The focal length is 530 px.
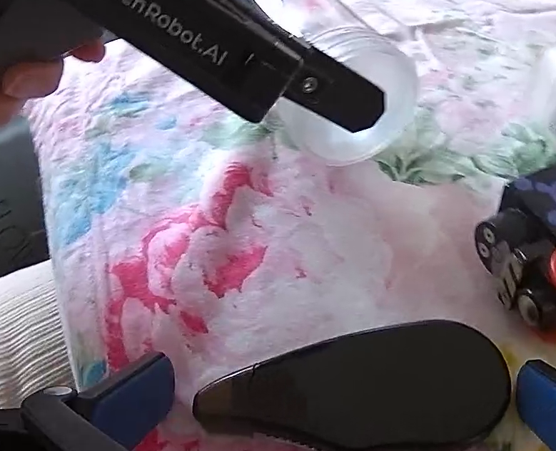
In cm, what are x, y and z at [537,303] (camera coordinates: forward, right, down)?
(13.8, 7.3, 2.2)

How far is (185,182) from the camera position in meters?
0.210

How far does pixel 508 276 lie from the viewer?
14.9 centimetres

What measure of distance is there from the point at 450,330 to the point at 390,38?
187 millimetres

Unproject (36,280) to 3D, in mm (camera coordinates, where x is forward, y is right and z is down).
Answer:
(324, -159, 34)

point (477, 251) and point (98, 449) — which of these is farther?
point (477, 251)

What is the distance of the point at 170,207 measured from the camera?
0.202m

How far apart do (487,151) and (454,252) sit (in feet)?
0.187

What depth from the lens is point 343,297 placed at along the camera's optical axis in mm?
169

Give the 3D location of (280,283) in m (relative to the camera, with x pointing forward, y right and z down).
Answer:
(0.174, 0.001, 0.019)

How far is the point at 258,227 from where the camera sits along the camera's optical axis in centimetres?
19.1

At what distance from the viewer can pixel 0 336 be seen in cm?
28.5

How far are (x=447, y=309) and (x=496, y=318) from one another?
0.054 feet

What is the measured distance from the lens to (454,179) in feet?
0.649

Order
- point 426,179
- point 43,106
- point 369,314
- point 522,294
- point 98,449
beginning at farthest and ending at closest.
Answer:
point 43,106
point 426,179
point 369,314
point 522,294
point 98,449

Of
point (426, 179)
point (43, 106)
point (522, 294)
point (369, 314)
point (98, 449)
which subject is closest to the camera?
point (98, 449)

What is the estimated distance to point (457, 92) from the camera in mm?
233

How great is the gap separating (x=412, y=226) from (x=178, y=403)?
0.328 ft

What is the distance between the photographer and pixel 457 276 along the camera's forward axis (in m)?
0.169

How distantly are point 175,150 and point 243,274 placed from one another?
0.074 metres

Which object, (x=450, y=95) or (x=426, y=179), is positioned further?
(x=450, y=95)

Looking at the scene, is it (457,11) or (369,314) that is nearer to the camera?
(369,314)
